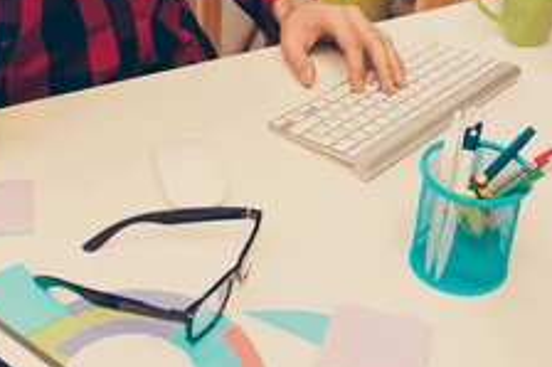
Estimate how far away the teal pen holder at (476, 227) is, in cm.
85.0
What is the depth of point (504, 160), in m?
0.85
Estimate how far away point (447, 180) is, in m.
0.87
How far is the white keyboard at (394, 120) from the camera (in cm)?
107.6
